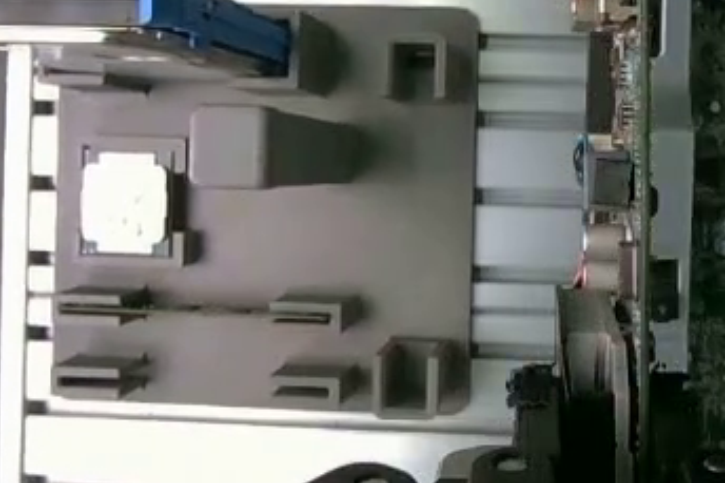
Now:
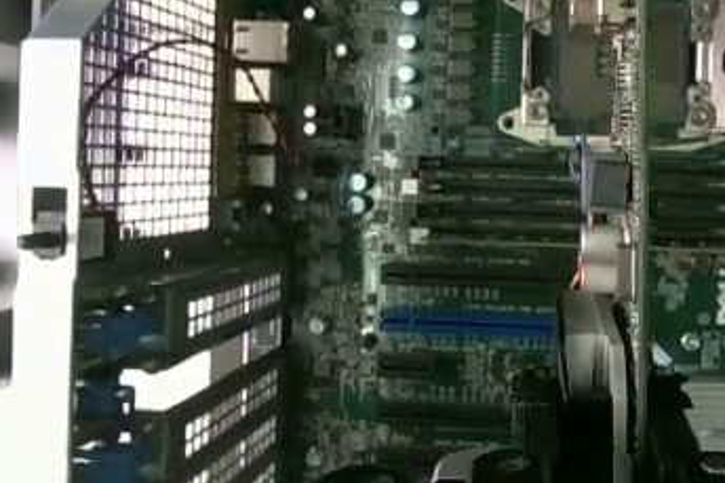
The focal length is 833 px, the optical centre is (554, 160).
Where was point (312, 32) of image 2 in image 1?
hidden
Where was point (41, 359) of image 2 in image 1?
hidden
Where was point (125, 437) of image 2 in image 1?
hidden
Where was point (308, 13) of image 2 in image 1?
hidden
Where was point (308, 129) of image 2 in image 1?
hidden
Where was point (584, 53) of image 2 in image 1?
out of view
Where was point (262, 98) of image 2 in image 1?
hidden
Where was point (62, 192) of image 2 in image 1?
[674, 265]
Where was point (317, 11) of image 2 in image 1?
hidden
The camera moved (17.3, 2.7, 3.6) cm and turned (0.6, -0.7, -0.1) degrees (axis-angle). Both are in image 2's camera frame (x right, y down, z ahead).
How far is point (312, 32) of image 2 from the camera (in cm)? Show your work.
Match in image 1: hidden, so can't triangulate
Estimated depth: about 36.9 cm
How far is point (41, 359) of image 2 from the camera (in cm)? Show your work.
Match in image 1: hidden, so can't triangulate
Estimated depth: about 22.1 cm
